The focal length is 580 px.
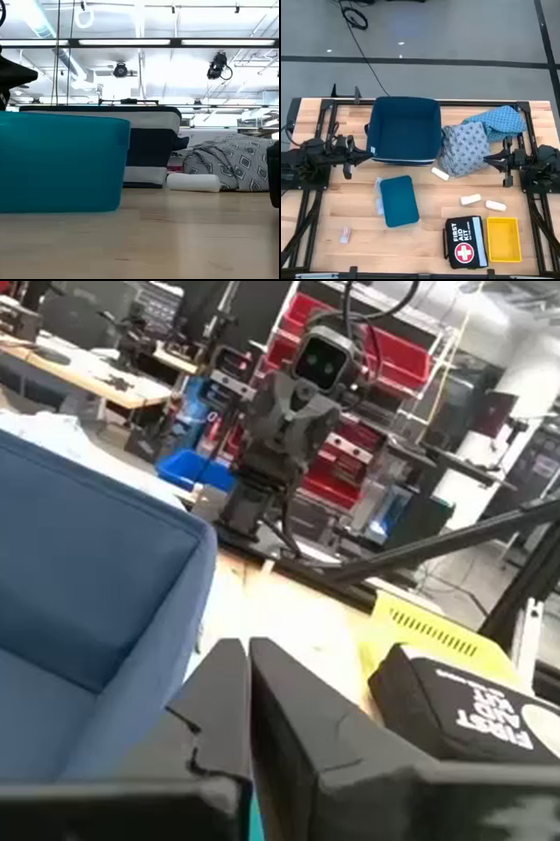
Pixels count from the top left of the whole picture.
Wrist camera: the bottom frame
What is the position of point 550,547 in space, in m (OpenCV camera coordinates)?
(0.315, -0.016, 0.750)

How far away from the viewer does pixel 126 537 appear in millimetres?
347

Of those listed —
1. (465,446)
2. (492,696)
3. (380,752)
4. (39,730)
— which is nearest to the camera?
(380,752)

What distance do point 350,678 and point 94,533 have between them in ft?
1.036

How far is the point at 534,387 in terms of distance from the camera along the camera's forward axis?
14.773 ft

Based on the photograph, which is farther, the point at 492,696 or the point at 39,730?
the point at 492,696

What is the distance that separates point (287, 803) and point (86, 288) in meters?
3.128

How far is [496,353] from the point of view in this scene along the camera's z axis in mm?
4672

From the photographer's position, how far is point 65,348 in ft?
6.878

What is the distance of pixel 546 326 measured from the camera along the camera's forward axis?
15.019ft

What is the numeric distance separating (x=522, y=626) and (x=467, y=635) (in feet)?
0.293

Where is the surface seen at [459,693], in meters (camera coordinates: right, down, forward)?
(0.141, 0.106, 0.491)

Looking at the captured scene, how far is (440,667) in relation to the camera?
0.520 metres

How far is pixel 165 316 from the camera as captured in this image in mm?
3328

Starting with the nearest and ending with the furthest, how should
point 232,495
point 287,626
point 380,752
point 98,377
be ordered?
point 380,752
point 287,626
point 232,495
point 98,377

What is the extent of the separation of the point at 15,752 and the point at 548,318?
511.0 cm

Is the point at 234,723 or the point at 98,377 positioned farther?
the point at 98,377

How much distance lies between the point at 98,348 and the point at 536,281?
11.376 ft

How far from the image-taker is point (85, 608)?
0.351 m

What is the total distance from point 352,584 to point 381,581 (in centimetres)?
9.8

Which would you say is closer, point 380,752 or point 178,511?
point 380,752

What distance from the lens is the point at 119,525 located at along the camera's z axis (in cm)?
34.8

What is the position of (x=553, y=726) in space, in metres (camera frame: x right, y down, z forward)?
(0.219, 0.136, 0.511)
